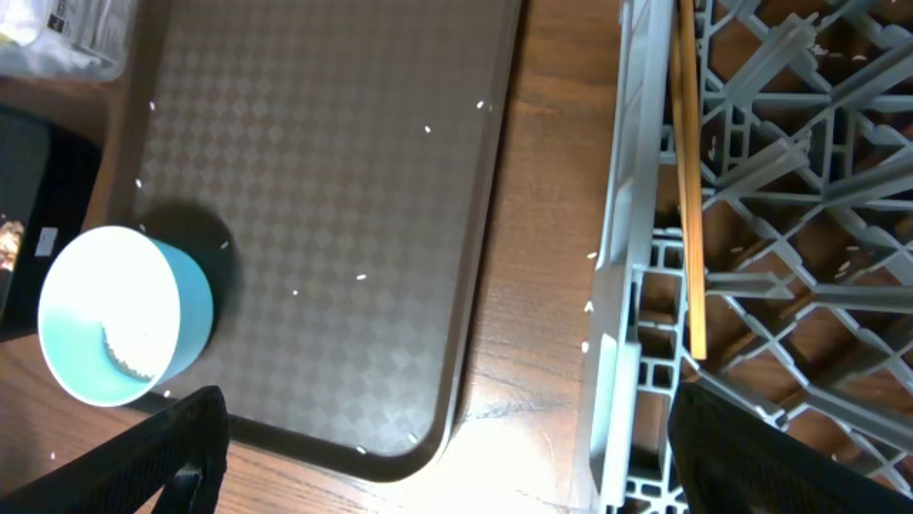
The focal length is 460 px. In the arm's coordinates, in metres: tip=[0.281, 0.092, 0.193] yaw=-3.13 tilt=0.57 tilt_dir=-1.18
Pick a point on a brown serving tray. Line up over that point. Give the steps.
Brown serving tray: pixel (328, 187)
Spot straight below the gripper: (527, 339)
Offset right in the picture ≈ -0.139 m
Offset up in the picture ≈ 0.103 m
Picture right, in the arm's axes = (cos(yaw), sin(yaw)) = (cos(-3.13), sin(-3.13)) = (-1.000, -0.012)
Picture up, in the arm's axes = (-sin(yaw), cos(yaw)) = (0.012, -1.000)
Move = offset right × picture right + offset up × picture up = -0.139 × (-1.000, -0.012) + 0.103 × (0.012, -1.000) = (0.140, -0.101) m
New position = tip + move = (0.281, 0.092) + (0.140, -0.101) = (0.421, -0.009) m
Length of the move = √(0.140² + (-0.101)²) = 0.173 m
Lined up to begin with (within 0.02 m)? 0.173 ≥ 0.02, so no
